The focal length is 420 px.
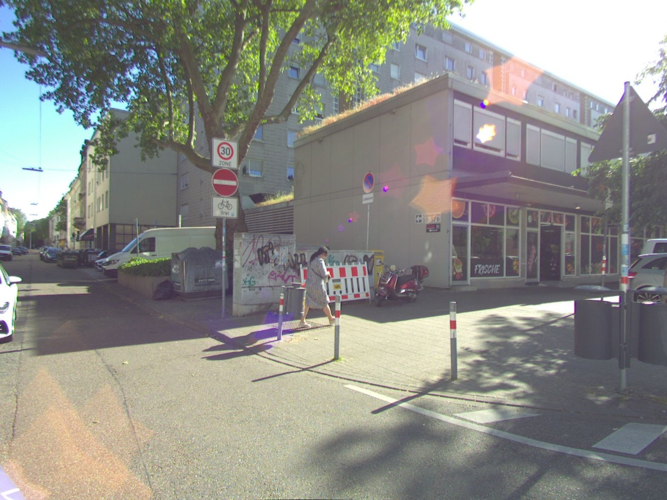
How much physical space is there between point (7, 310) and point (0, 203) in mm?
89902

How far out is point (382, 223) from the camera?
16.7 meters

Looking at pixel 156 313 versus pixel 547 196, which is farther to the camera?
pixel 547 196

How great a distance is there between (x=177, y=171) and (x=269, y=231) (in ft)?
65.3

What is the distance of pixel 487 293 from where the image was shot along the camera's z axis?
1538cm

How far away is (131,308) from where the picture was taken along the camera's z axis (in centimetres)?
1303

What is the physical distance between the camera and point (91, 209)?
47531 millimetres

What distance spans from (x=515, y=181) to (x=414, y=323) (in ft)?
20.4

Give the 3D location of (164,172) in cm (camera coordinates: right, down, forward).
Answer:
(-1634, -728, 3907)

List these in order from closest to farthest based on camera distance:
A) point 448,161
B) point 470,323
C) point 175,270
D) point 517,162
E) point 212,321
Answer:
point 470,323, point 212,321, point 175,270, point 448,161, point 517,162

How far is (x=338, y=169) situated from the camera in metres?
19.2

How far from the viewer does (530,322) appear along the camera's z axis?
370 inches

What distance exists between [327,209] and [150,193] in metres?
25.4

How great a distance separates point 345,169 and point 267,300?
10636 mm

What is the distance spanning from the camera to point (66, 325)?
925 centimetres

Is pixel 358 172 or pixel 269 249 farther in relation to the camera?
pixel 358 172

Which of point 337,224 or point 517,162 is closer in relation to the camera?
point 517,162

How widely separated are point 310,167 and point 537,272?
1127cm

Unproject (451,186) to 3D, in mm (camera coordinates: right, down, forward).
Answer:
(3969, -2092, 14338)

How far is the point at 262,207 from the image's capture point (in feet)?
86.7

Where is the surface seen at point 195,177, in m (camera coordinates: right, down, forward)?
(-11.98, -6.13, 35.36)

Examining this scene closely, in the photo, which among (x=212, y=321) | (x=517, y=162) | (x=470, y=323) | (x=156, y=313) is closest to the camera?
(x=470, y=323)

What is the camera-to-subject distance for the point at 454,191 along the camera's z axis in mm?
14358
